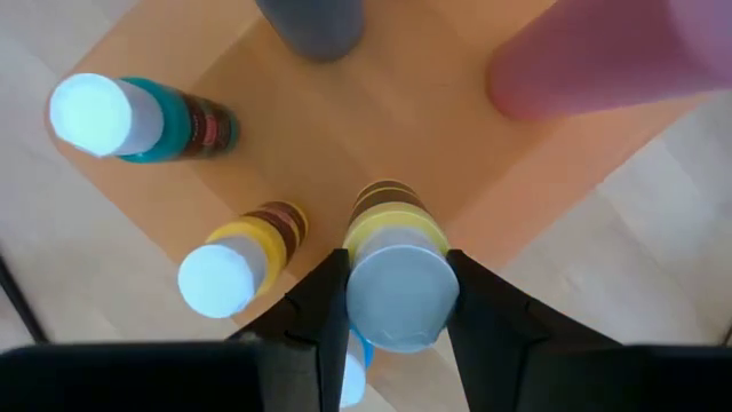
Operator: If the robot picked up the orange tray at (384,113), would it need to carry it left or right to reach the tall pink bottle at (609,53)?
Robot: right
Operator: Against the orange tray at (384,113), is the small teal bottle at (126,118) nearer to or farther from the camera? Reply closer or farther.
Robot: closer
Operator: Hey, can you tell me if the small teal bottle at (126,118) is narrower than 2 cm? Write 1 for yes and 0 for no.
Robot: 0
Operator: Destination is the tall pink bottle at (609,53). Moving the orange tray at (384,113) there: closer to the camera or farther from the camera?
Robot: closer
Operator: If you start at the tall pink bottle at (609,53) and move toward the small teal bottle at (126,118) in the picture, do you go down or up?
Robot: down
